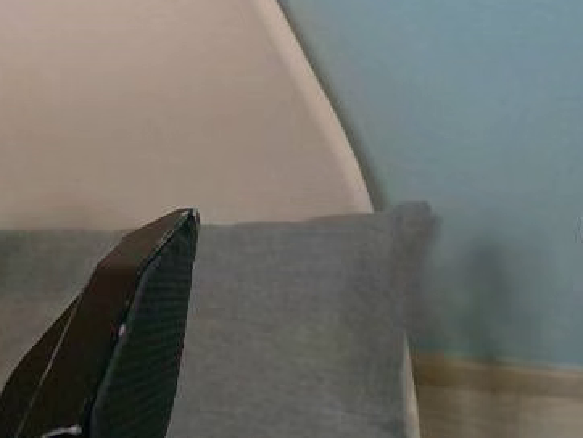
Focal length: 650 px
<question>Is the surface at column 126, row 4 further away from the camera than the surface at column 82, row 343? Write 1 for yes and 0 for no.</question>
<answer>1</answer>
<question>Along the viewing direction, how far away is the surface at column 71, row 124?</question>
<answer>Around 44.4 centimeters</answer>
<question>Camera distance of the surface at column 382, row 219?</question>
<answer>Around 42.8 centimeters</answer>
